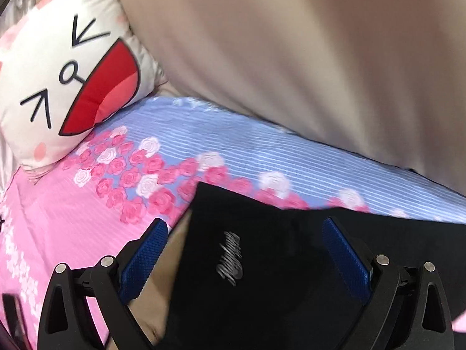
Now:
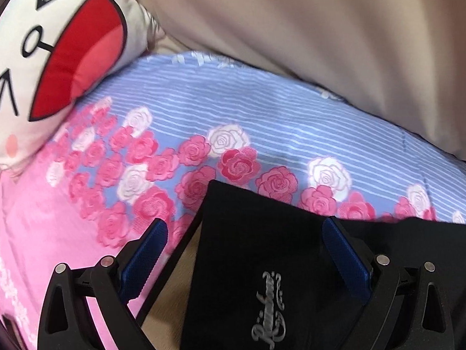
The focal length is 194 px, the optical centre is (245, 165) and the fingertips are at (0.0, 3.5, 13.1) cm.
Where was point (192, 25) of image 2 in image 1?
[188, 76]
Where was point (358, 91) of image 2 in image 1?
[303, 126]
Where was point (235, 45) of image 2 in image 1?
[218, 95]
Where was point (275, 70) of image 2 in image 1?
[246, 113]
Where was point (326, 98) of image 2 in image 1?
[282, 132]
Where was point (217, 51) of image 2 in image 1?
[205, 98]
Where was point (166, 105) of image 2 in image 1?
[170, 137]
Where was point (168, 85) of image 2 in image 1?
[171, 122]
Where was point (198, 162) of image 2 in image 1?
[192, 174]
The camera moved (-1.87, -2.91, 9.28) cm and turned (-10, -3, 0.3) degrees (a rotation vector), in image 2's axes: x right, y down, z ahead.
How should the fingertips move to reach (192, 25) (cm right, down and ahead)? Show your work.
Same point in image 1: (188, 76)
Lens distortion: too large to triangulate
Depth: about 19.8 cm
Right of the camera: about -6.8 cm
Down from the camera: about -18.2 cm
Offset = (right, down, depth) - fingertips = (-6.8, -18.2, 19.8) - (0.0, 3.5, 13.1) = (-6.8, -21.7, 6.7) cm
Would closing now pinch that exact spot? no
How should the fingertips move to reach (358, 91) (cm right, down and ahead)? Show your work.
Same point in image 1: (303, 126)
Lens distortion: too large to triangulate
Depth: about 17.8 cm
Right of the camera: about 12.5 cm
Down from the camera: about -8.2 cm
Offset = (right, down, depth) - fingertips = (12.5, -8.2, 17.8) - (0.0, 3.5, 13.1) = (12.5, -11.7, 4.7) cm
Would closing now pinch that exact spot? no
